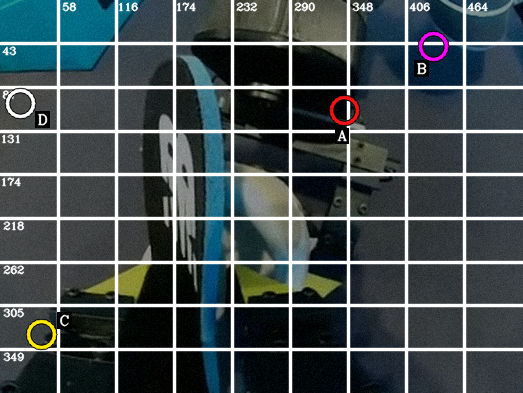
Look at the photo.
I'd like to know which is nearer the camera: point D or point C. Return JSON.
{"estimate": "point C"}
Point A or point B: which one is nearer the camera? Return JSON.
{"estimate": "point A"}
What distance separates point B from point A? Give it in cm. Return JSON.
{"estimate_cm": 25.3}
